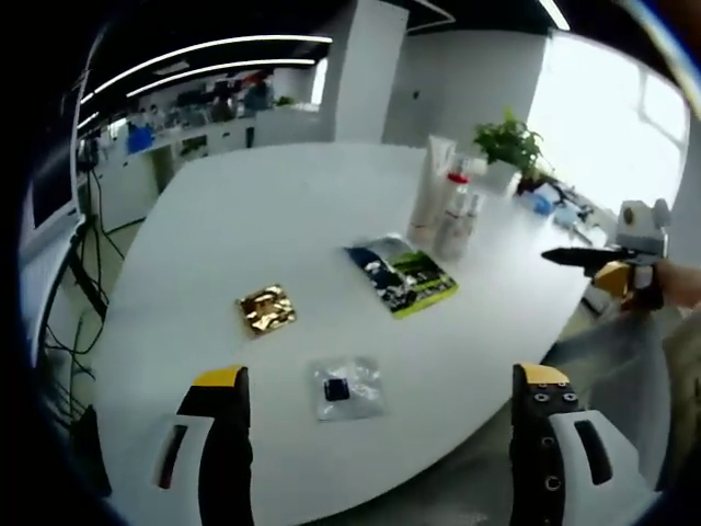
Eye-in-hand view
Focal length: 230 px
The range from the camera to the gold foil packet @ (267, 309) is 0.251 meters.
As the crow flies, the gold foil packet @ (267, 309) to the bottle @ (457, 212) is 0.296 meters.
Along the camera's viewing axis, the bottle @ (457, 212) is 0.331 meters out.
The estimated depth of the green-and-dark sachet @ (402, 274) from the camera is 0.331 meters.
